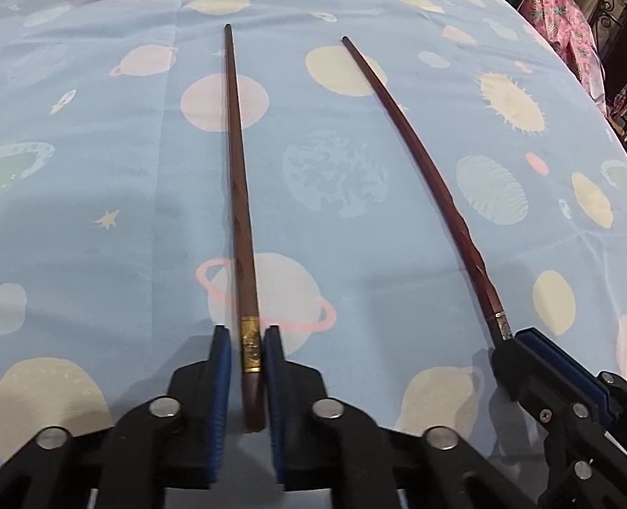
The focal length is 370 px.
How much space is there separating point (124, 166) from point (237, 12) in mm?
159

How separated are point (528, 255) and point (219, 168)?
0.16 metres

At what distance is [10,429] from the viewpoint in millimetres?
91

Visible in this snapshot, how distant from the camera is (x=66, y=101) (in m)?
0.16

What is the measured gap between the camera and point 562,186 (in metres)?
0.21

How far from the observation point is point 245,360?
12.2 cm

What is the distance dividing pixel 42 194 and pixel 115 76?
0.09 meters

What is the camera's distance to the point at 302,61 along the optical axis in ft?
0.69

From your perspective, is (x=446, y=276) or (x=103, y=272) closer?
(x=103, y=272)

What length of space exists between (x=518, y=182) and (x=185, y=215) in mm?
187

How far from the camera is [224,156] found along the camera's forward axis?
164mm

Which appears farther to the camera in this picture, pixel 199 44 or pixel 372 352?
pixel 199 44

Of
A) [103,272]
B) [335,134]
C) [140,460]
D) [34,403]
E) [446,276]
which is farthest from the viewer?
[335,134]

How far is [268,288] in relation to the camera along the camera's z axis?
13.9 cm

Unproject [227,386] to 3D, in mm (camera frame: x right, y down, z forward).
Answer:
(-22, 36, 93)

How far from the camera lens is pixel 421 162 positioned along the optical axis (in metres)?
0.19

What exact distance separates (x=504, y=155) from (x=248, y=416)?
20.4 centimetres

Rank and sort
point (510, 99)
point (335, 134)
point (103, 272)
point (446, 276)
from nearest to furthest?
point (103, 272)
point (446, 276)
point (335, 134)
point (510, 99)

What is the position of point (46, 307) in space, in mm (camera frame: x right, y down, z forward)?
(-102, 22, 116)

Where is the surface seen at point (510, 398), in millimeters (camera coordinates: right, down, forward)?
(88, 62, 137)

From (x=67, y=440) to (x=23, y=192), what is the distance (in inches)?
5.27

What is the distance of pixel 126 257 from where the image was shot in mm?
133

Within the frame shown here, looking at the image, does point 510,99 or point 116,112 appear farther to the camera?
point 510,99
